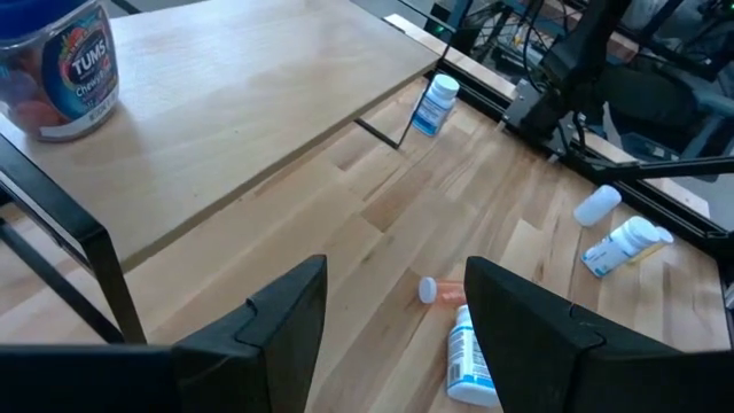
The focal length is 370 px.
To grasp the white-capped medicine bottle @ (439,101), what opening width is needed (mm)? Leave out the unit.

43

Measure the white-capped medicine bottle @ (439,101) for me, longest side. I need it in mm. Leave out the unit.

87

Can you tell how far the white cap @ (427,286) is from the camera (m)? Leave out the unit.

0.383

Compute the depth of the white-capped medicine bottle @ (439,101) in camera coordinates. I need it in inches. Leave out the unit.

21.6

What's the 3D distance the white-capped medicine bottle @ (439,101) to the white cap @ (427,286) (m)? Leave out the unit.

0.293

